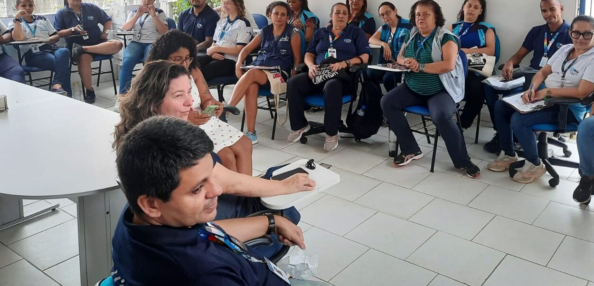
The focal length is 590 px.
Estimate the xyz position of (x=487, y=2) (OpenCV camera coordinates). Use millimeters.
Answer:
(1707, -1257, 5212)

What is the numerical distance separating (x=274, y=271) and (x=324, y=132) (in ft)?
11.9

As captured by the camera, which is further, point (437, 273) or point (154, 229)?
point (437, 273)

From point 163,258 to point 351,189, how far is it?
275 cm

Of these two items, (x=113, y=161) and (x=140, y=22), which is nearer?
(x=113, y=161)

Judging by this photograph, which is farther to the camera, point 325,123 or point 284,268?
point 325,123

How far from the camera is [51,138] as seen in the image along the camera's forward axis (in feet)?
8.60

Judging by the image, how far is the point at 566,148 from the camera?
448cm

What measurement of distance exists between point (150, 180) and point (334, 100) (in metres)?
3.49

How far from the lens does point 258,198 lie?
220 cm

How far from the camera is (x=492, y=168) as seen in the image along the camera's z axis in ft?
13.8

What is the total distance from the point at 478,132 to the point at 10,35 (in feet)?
15.1

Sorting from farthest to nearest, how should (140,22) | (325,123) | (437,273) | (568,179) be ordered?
(140,22), (325,123), (568,179), (437,273)

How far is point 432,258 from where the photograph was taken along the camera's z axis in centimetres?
299

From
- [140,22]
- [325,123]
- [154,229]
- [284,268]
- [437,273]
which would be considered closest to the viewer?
[154,229]

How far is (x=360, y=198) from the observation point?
377cm

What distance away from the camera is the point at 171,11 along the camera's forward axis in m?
7.68

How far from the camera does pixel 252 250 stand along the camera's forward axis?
6.14 feet

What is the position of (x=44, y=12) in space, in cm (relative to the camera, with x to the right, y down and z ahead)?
(-291, -151, 692)

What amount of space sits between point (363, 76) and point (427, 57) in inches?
32.1

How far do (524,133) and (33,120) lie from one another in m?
2.97

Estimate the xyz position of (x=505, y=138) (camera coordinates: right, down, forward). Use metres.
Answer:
(1.51, -0.03, 4.24)

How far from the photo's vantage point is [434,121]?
4160 mm
